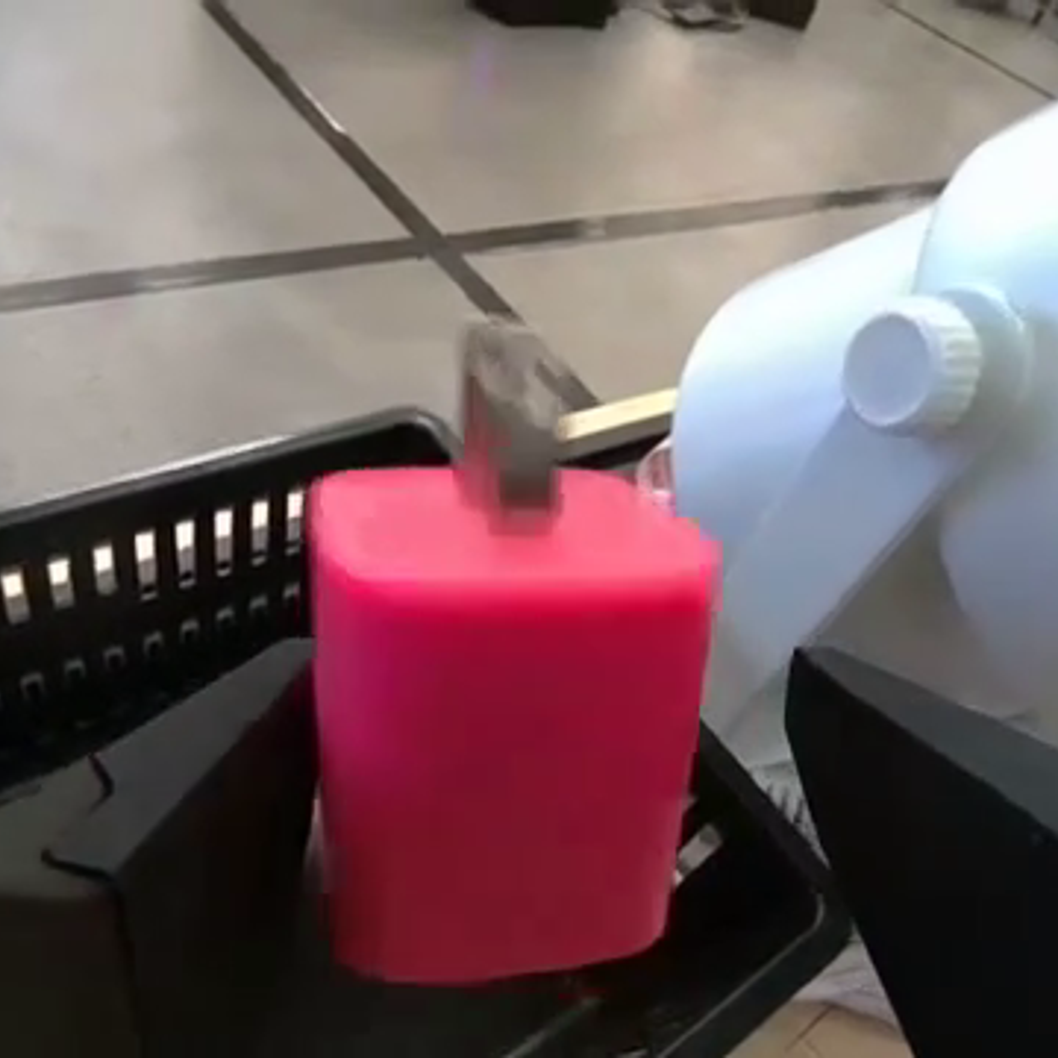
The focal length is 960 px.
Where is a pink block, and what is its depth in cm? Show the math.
Pixel: (509, 739)
Endpoints: (315, 657), (709, 645)
Apparent span = √((709 − 315)² + (657 − 645)²) = 394 px
True span ≈ 3.6 cm
Distance = focal length × true span ÷ apparent span = 960 × 3.6 ÷ 394 = 8.8 cm
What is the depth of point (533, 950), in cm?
9.5
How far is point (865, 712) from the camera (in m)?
0.09
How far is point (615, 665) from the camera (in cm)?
8.4
